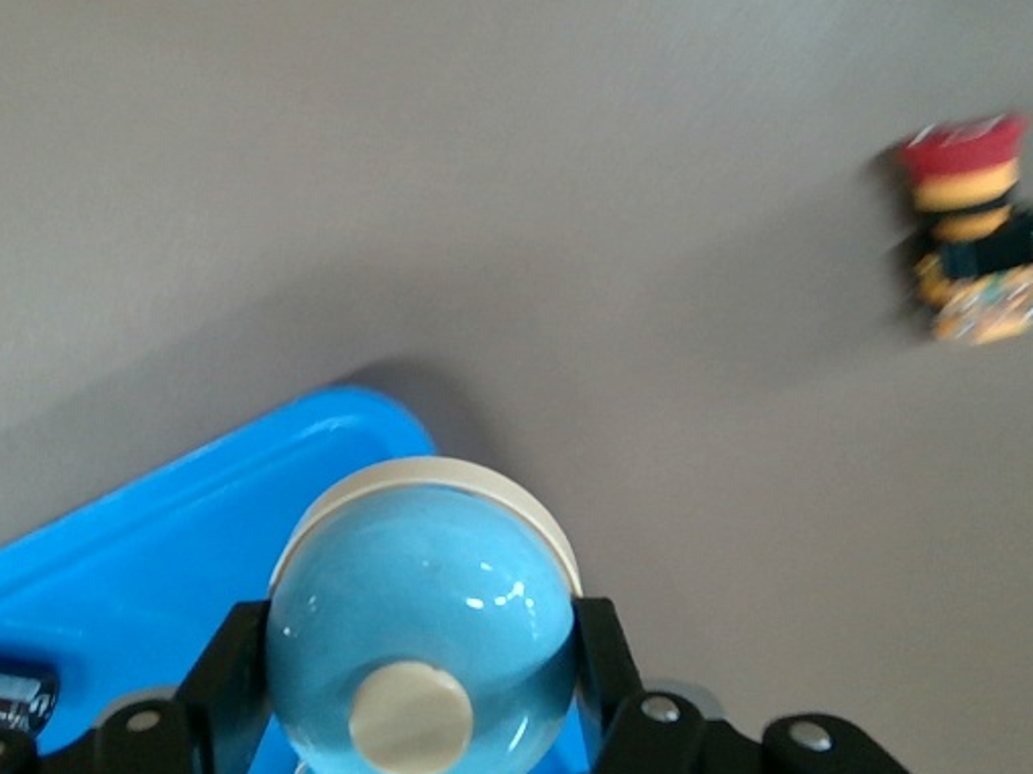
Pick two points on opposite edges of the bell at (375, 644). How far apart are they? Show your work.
Actual size: about 5.4 cm
Edge pixels: (265, 644), (575, 644)
Size in pixels = 575 - 265 = 310 px
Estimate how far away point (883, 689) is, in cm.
35.2
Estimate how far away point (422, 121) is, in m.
0.308
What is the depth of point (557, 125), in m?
0.306
